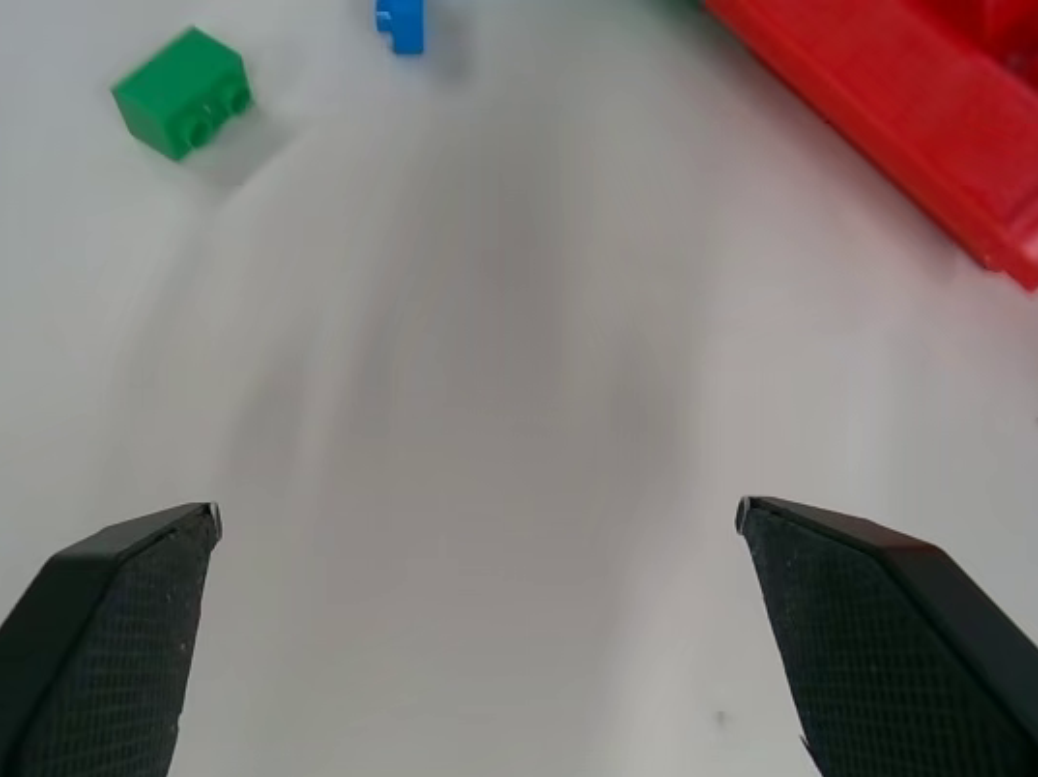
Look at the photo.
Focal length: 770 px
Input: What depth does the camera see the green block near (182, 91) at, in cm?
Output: approximately 20.2 cm
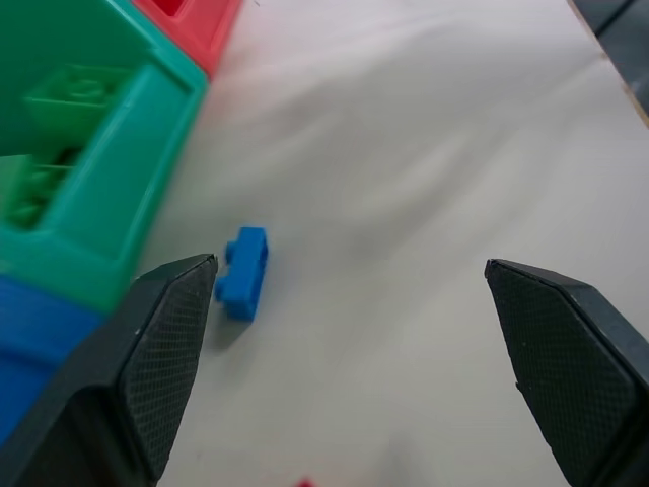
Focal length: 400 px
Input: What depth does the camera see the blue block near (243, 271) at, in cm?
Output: approximately 14.6 cm
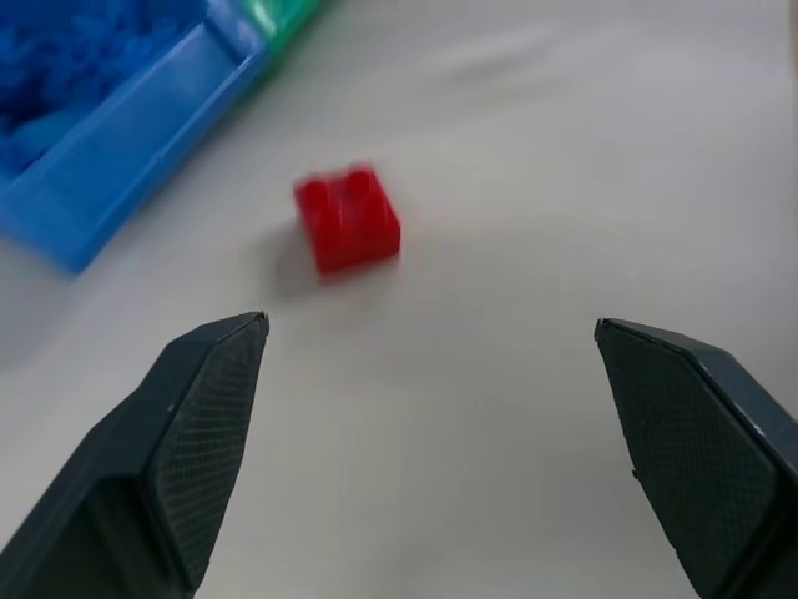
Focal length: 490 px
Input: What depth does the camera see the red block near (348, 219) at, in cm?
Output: approximately 18.0 cm
